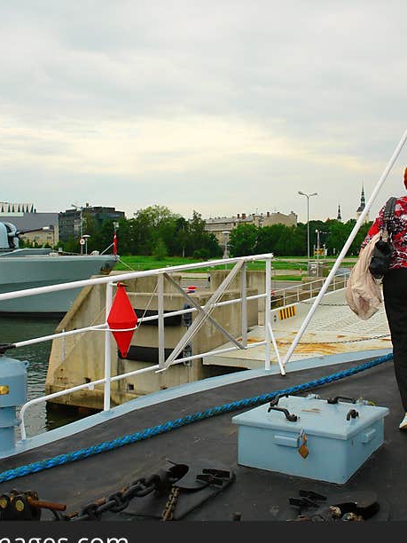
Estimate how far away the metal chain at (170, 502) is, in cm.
232.6
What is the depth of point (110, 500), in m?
2.316
